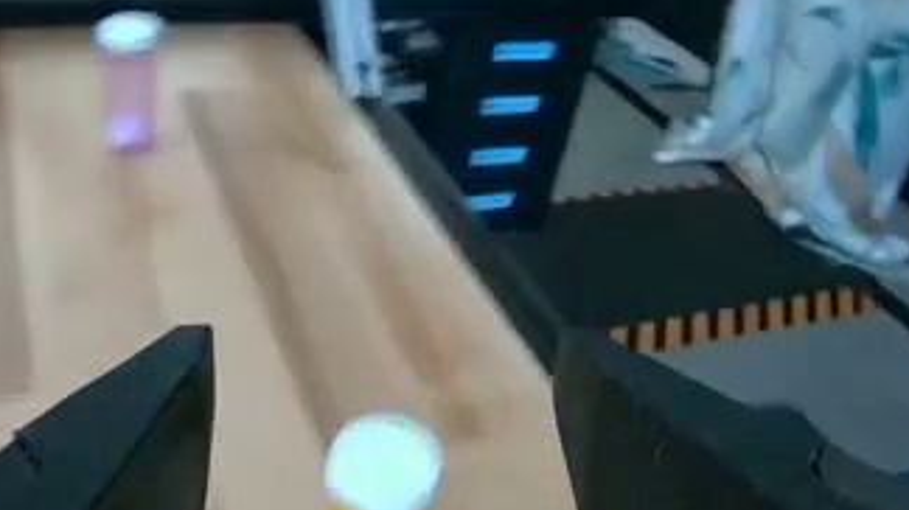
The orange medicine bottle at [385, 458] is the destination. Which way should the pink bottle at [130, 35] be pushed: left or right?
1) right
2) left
1) right

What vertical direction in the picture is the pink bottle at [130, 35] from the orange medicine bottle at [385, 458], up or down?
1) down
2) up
2) up

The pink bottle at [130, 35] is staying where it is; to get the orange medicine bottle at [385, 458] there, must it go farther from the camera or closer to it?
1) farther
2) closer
1) farther

